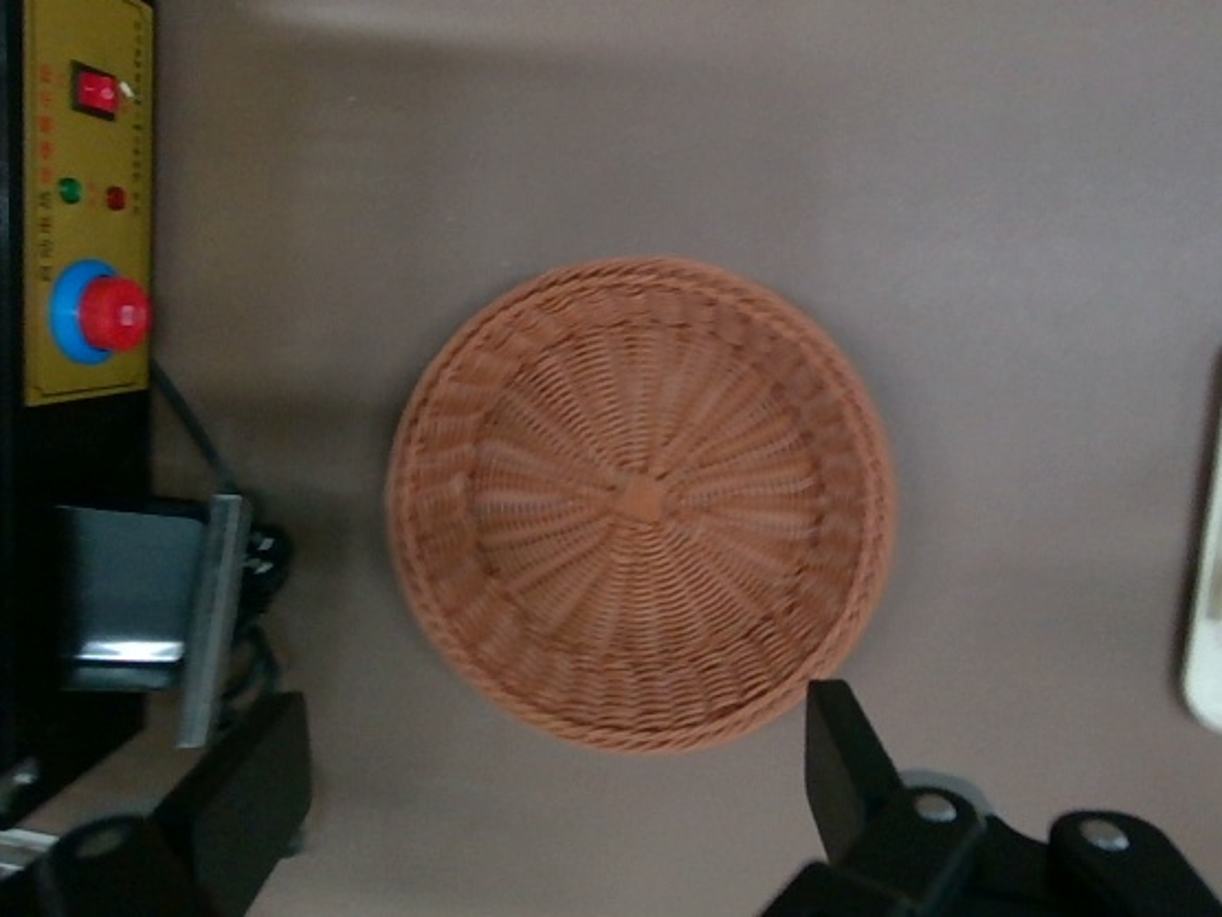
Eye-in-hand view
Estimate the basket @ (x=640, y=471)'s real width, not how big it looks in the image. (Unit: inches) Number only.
11.4
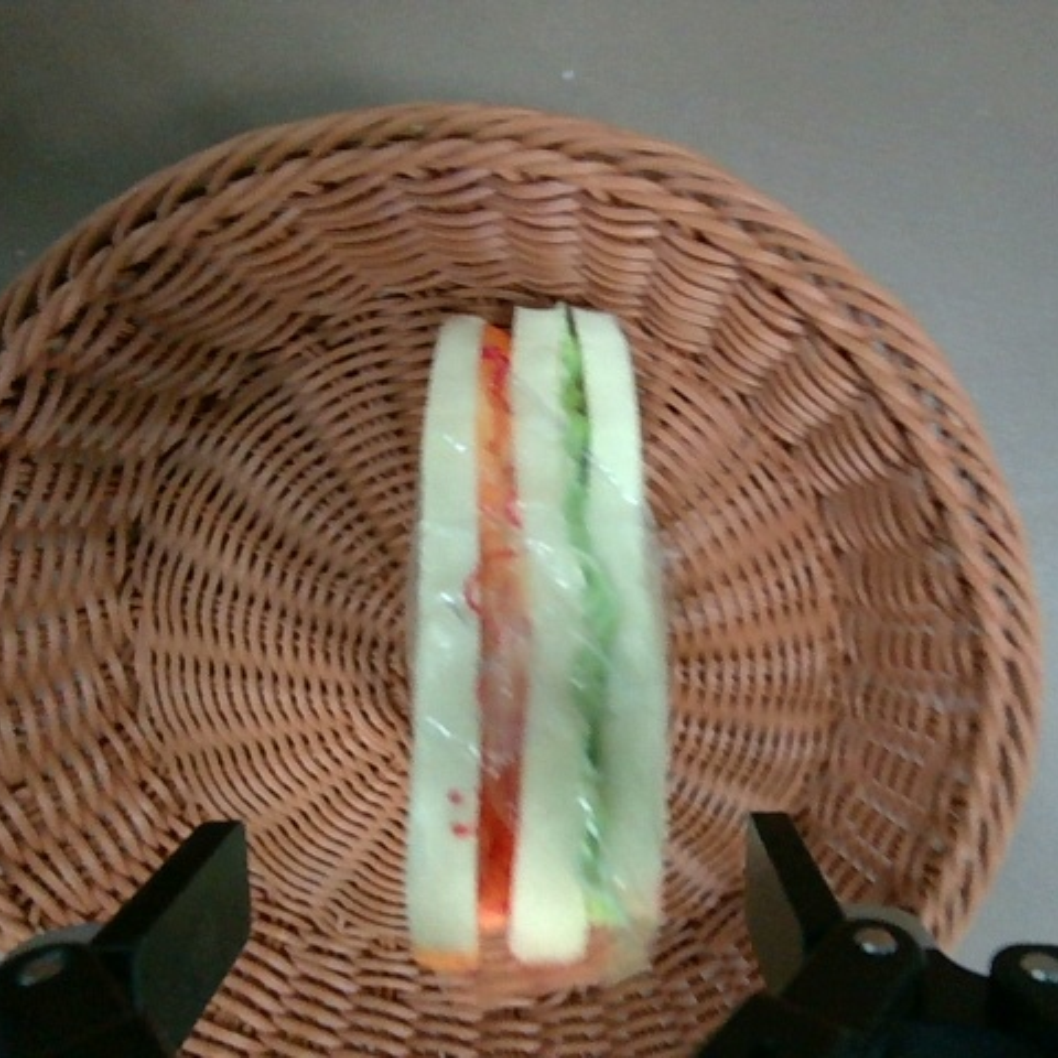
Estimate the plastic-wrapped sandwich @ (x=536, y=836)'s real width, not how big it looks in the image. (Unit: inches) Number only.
2.1
